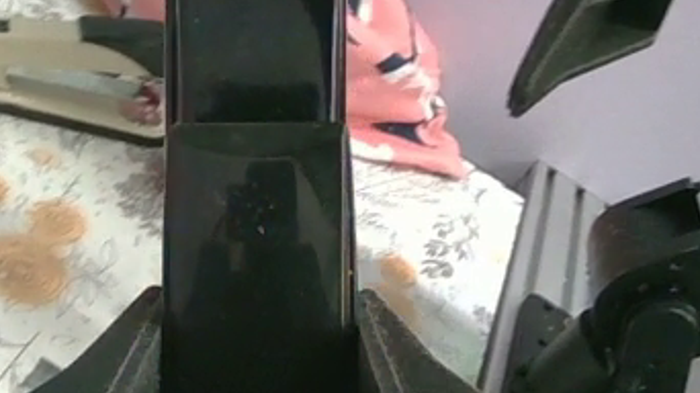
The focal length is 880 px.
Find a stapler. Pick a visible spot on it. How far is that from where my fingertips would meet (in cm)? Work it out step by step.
Where the fingertips would meet: at (266, 304), depth ≈ 14.9 cm
Stapler: at (66, 72), depth ≈ 51.1 cm
Ahead = object depth − fingertip depth = 51.1 − 14.9 = 36.2 cm
Right of the fingertips ≈ -12.1 cm
Down from the fingertips ≈ -8.9 cm
Straight-line distance = √(ahead² + right² + down²) = √(36.2² + (-12.1)² + (-8.9)²) = 39.2 cm
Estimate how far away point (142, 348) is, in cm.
11.3
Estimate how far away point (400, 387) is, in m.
0.099
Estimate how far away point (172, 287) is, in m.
0.122
